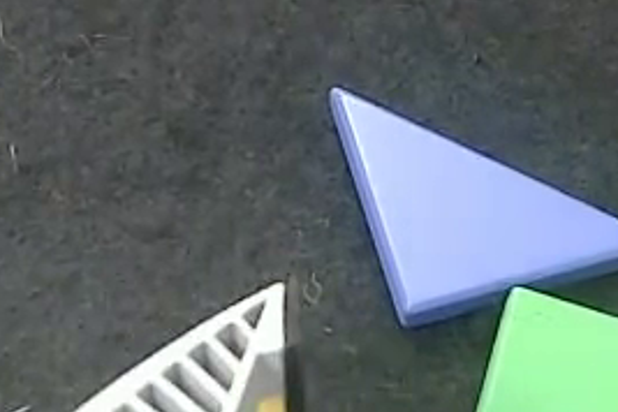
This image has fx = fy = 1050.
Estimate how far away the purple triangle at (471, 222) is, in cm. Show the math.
Actual size: about 3.1 cm
Edges: (424, 323), (499, 164)
Apparent size = sqrt((499 - 424)^2 + (323 - 164)^2) = 176 px
Depth = focal length * actual size / apparent size = 1050 * 3.1 / 176 = 18.5 cm
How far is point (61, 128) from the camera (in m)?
0.200
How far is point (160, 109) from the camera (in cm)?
20.2
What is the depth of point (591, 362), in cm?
16.7
